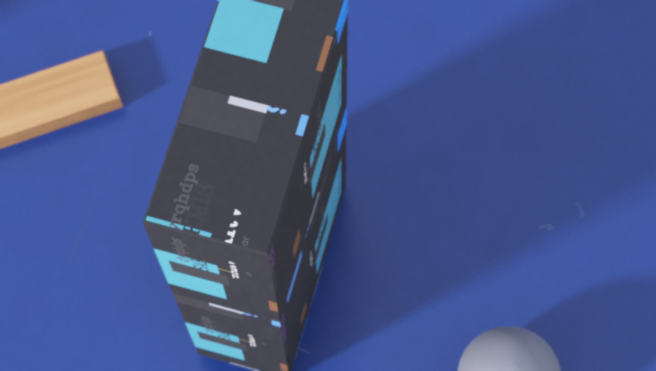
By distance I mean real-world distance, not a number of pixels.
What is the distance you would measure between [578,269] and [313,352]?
0.11 m

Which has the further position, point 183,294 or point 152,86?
point 152,86

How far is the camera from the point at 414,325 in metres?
0.59

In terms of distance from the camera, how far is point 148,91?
0.62m

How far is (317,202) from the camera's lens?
511mm

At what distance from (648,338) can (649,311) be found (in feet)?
0.04

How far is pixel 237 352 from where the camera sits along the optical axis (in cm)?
55.8

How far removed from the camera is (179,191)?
0.42 meters

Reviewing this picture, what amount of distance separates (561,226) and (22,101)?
229mm

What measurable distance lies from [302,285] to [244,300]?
6.4 centimetres

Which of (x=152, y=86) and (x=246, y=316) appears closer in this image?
(x=246, y=316)

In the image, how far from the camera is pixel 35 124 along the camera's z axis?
1.989 feet

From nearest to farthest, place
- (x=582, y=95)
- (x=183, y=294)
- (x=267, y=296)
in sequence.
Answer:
(x=267, y=296)
(x=183, y=294)
(x=582, y=95)

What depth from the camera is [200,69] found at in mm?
434

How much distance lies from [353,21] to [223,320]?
176 millimetres

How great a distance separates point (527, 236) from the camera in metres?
0.60

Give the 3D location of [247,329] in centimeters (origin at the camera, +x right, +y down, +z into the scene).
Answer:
(-2.8, 5.1, 51.5)

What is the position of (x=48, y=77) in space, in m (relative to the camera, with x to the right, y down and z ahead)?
(-0.117, -0.045, 0.613)

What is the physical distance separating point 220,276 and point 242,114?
0.06 metres

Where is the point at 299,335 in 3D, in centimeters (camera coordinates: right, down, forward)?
(-1.1, 5.9, 57.6)

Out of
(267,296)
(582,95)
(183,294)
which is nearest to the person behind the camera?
(267,296)

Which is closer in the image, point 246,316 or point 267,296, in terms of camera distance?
point 267,296

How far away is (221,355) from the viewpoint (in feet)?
1.88
